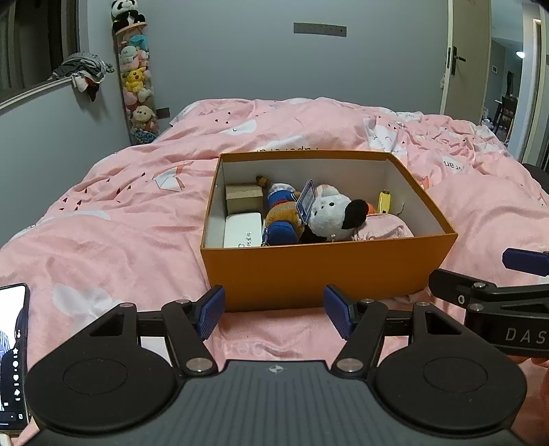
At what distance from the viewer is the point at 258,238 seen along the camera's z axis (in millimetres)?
368

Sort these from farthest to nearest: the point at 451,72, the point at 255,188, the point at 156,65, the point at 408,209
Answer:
the point at 156,65 → the point at 451,72 → the point at 255,188 → the point at 408,209

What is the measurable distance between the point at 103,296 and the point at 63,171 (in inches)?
56.97

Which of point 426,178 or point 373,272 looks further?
point 426,178

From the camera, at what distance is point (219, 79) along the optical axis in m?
1.79

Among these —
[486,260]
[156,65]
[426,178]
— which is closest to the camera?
[486,260]

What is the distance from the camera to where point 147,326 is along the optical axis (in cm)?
8.5

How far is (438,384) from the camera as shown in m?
0.04

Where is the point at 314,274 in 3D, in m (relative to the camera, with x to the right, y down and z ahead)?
(0.042, 0.049, 0.270)

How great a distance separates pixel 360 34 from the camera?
60.61 inches

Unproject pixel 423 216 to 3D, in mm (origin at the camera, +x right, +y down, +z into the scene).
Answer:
(213, -18, 323)

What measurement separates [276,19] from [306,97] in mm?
727

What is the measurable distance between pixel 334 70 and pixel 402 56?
0.64 metres

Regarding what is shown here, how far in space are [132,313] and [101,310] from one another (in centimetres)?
17.9

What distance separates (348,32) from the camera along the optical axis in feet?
5.06

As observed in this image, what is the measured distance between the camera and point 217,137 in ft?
2.03

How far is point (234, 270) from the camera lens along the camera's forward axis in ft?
0.84

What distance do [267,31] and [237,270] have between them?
2042 millimetres

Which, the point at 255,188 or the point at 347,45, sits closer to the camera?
the point at 255,188

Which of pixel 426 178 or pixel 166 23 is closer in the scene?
pixel 426 178

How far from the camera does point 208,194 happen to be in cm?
43.6

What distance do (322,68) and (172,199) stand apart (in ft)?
6.26

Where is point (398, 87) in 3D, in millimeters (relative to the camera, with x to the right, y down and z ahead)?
(1068, -1224, 1780)
